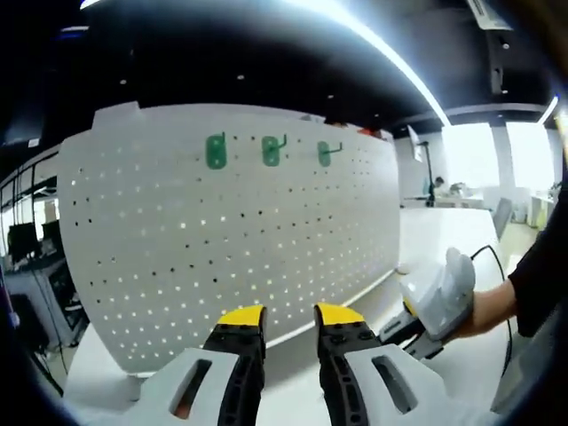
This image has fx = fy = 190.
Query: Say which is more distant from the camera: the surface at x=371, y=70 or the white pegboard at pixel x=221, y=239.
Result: The surface at x=371, y=70.
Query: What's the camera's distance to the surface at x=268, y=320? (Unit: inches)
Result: Looks like 10.6in.
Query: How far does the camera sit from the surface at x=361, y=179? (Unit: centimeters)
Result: That's 36.6cm.
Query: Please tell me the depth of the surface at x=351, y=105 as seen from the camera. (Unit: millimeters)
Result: The camera is 2929mm from the surface at x=351, y=105.
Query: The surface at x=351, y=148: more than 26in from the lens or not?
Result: no
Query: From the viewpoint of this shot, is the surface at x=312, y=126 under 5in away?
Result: no
